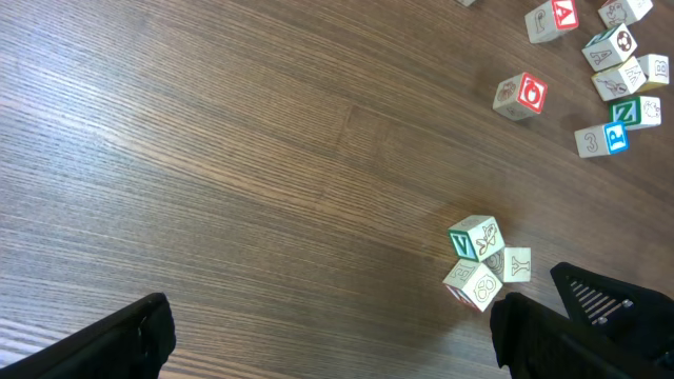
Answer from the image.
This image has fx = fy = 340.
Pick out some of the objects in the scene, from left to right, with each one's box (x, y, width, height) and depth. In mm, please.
- wooden alphabet block: [443, 259, 59, 53], 280 mm
- wooden alphabet block: [448, 215, 56, 47], 283 mm
- wooden alphabet block: [484, 247, 48, 36], 294 mm
- wooden alphabet block: [493, 73, 55, 47], 304 mm
- wooden alphabet block: [526, 0, 53, 43], 324 mm
- wooden alphabet block: [575, 121, 54, 37], 337 mm
- wooden alphabet block: [582, 24, 55, 48], 349 mm
- wooden alphabet block: [592, 57, 54, 44], 349 mm
- wooden alphabet block: [610, 96, 51, 35], 352 mm

